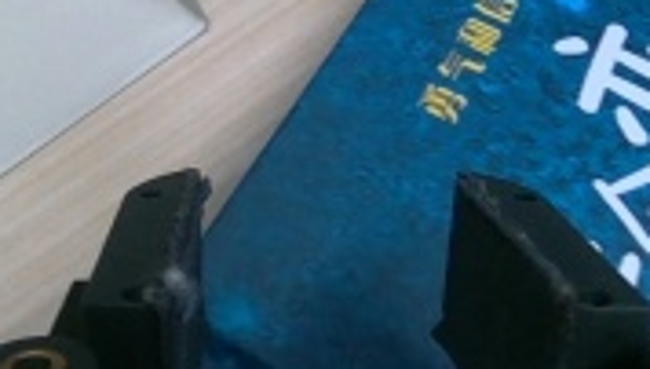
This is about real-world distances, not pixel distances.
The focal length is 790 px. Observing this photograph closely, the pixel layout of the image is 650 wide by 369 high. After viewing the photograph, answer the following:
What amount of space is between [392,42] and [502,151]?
0.03 metres

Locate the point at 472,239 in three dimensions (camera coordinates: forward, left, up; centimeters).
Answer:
(9.6, -1.7, -0.7)

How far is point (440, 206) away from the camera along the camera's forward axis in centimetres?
14.6

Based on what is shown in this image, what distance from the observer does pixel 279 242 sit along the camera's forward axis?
13.3 cm

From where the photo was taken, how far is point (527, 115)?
0.17 meters

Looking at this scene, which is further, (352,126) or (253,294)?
(352,126)

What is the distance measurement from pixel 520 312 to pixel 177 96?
113 mm

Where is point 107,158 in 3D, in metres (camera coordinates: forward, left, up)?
(0.166, 0.047, 0.005)

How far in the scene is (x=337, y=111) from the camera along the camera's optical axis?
0.16 metres

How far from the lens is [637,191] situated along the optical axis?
0.16 m

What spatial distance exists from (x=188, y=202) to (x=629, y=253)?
8.8 cm

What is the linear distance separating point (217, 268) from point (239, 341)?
1.5cm

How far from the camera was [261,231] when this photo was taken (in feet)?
0.44

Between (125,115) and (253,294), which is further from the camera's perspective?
(125,115)

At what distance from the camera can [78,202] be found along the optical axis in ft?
0.53

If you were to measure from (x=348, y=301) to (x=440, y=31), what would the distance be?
75 mm

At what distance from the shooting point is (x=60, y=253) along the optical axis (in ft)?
0.50

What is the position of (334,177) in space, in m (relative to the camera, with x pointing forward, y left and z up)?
(0.147, -0.001, 0.001)

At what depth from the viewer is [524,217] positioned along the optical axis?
0.295ft

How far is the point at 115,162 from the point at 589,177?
0.316 feet
